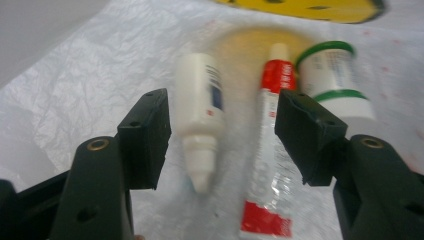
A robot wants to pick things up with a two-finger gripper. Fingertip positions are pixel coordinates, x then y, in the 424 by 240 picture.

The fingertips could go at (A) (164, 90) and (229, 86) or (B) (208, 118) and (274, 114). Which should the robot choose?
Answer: A

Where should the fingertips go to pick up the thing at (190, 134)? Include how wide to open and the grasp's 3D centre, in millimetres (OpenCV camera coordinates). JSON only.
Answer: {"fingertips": [[159, 119], [238, 115]], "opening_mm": 54, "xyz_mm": [-9, -2, 148]}

